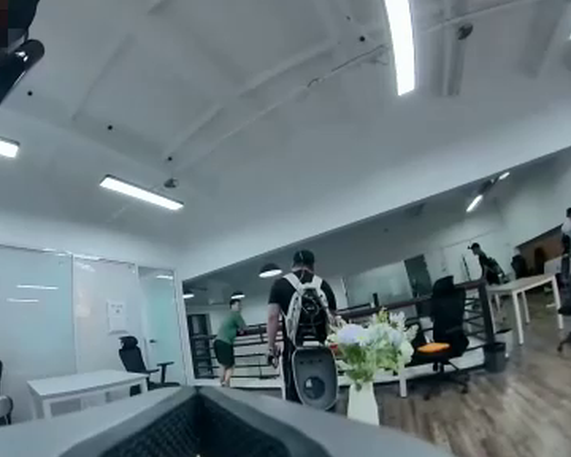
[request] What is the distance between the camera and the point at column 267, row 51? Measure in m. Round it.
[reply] 2.4 m
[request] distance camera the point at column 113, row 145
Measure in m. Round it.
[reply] 2.4 m
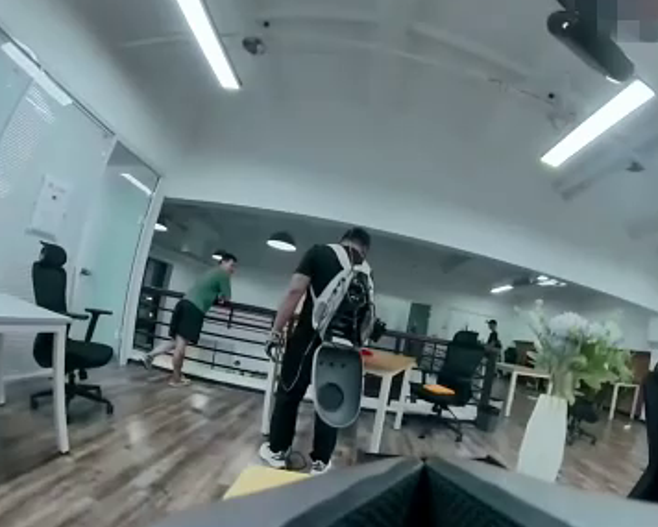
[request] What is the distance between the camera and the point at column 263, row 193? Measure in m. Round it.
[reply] 3.4 m
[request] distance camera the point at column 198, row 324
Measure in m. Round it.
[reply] 2.9 m
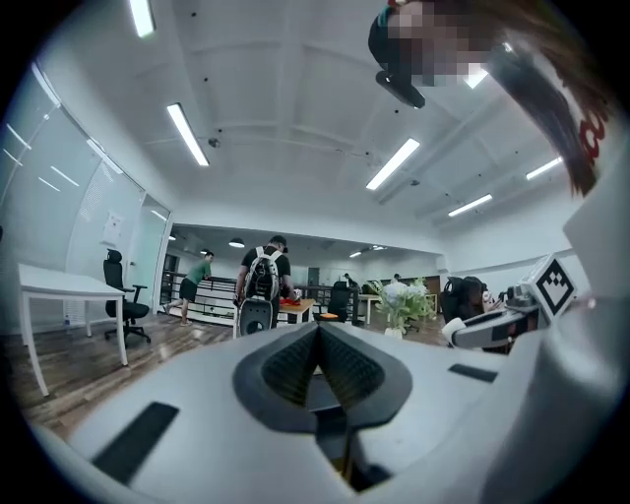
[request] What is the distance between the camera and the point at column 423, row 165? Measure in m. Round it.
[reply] 2.3 m
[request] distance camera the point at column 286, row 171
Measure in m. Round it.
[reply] 3.2 m
